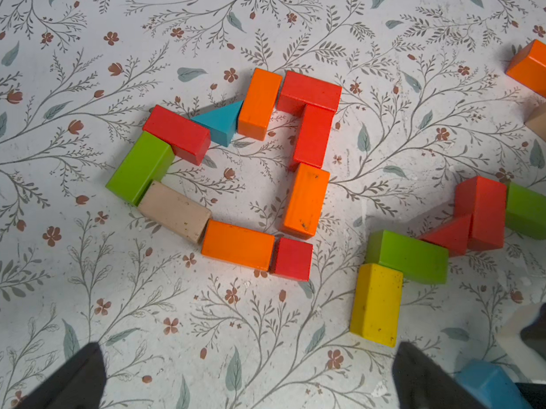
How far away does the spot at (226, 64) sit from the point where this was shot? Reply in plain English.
It's about 32.6 centimetres away.
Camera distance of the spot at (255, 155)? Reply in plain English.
Roughly 30.5 centimetres from the viewpoint.
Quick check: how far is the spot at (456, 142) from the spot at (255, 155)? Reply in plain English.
I get 22.3 centimetres.
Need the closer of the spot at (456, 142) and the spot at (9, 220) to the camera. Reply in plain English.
The nearer one is the spot at (9, 220).
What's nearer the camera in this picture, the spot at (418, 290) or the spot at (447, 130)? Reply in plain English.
The closer one is the spot at (418, 290).
